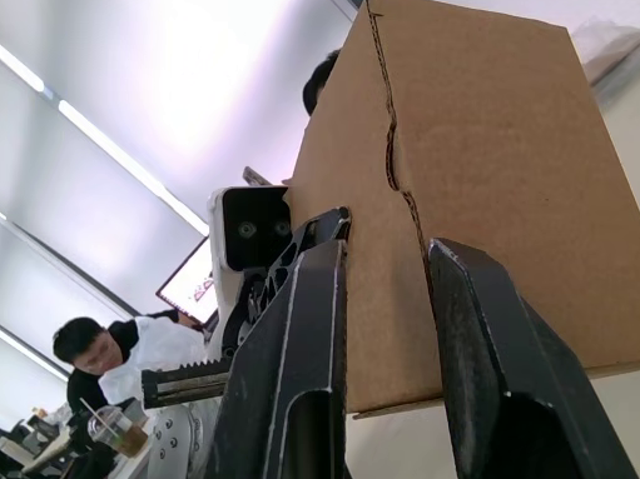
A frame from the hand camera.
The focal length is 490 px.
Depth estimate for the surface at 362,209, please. 0.13 m.
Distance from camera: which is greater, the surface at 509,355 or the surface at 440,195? The surface at 440,195.
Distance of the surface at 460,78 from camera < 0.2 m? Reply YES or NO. YES.
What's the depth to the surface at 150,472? 0.29 m.
